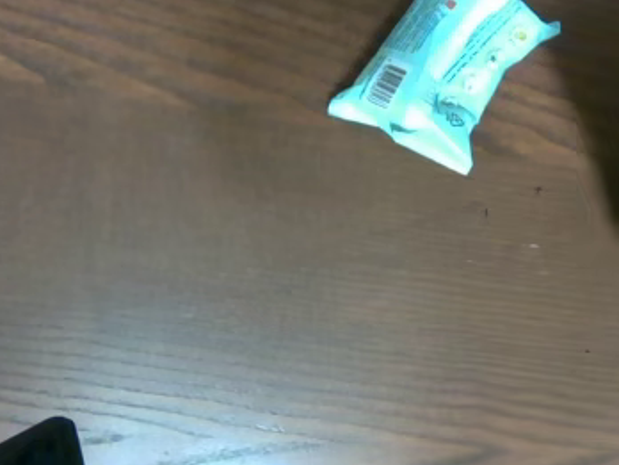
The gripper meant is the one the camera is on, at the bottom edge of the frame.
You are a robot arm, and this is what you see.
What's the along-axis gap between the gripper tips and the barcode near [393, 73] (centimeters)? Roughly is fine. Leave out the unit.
25
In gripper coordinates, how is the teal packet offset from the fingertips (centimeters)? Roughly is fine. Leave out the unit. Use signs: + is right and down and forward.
[6, -4, 27]
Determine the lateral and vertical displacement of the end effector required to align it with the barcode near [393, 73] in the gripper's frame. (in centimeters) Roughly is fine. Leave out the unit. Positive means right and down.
[2, -2]
